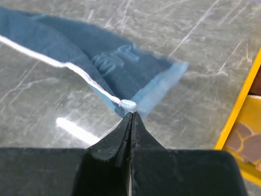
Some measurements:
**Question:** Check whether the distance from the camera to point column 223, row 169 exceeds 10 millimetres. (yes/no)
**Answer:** Yes

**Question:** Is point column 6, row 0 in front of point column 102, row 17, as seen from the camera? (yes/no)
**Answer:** No

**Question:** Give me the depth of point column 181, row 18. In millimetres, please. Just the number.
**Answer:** 462

